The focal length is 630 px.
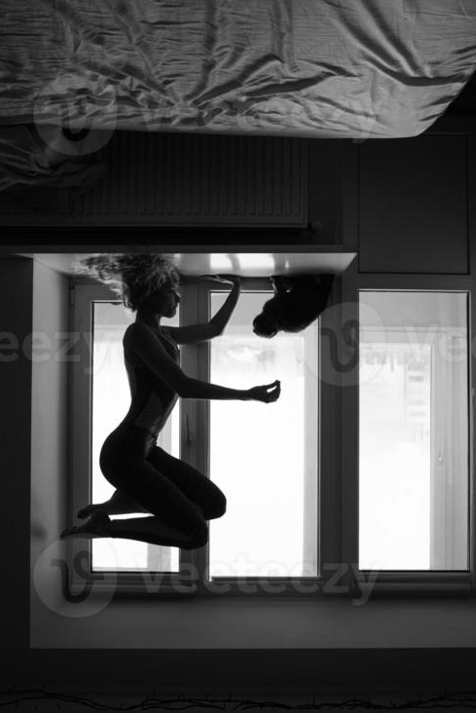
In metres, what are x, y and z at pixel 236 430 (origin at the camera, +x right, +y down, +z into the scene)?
(-0.01, 0.27, 2.34)

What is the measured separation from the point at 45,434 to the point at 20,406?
0.15m

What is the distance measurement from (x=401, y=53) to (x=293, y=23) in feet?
0.77

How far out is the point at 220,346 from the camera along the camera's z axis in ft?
7.68

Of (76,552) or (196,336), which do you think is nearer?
(196,336)

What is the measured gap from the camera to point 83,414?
2309 millimetres

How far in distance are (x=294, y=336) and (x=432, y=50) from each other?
48.8 inches

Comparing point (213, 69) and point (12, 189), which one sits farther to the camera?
point (12, 189)

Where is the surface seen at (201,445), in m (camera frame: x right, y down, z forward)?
(-0.13, 0.32, 2.29)

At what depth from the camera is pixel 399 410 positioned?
231cm

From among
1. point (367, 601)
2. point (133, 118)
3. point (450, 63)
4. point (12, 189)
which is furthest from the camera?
point (367, 601)

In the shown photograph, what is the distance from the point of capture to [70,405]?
231 centimetres

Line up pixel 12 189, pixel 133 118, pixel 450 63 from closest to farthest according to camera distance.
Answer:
pixel 450 63
pixel 133 118
pixel 12 189

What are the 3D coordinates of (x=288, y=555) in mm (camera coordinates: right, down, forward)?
(186, 729, 2309)

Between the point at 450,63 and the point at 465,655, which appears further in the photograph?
the point at 465,655

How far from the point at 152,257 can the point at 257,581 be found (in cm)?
128

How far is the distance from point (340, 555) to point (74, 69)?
174 cm

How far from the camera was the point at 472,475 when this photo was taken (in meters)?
2.24

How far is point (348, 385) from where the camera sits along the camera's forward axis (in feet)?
7.36

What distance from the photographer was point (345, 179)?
87.9 inches

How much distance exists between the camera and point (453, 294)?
2.30 m

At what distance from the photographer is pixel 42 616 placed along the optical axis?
204cm

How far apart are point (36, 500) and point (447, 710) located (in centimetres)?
140
